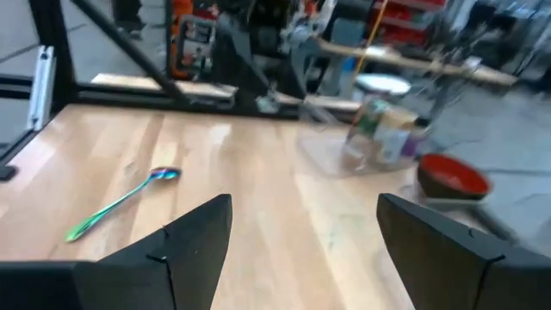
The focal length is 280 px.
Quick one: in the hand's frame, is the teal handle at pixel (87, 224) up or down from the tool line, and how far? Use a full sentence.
For the arm to point straight at the teal handle at pixel (87, 224), its up/down shift in the gripper frame is 13.1 cm down.
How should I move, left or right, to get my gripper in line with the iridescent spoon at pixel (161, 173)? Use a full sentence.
Relative to the end effector, the iridescent spoon at pixel (161, 173) falls on the left.
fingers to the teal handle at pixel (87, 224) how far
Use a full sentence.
The Euclidean distance from the gripper fingertips to the teal handle at pixel (87, 224) is 32.1 cm.
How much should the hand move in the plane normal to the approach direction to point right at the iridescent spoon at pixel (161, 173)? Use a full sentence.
To line the gripper up with the iridescent spoon at pixel (161, 173) in its own frame, it should move 18.2 cm to the left and 11.1 cm down.
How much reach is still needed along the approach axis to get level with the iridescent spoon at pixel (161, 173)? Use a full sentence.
Along the tool axis, the iridescent spoon at pixel (161, 173) sits beyond the tool tip by 28.0 cm.
